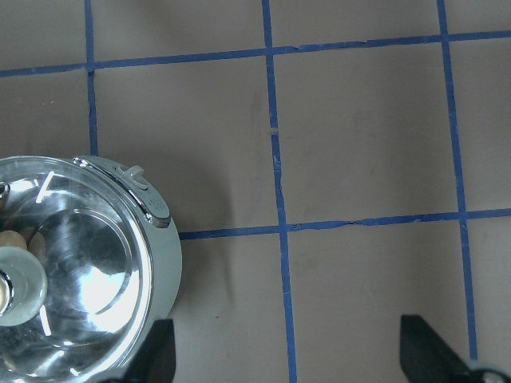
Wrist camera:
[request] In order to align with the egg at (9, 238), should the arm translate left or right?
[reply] Left
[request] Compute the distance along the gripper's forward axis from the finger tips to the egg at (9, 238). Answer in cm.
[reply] 26.8cm
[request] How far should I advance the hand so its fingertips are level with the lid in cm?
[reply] 28.2cm
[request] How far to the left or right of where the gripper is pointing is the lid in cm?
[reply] Left by 22.7cm
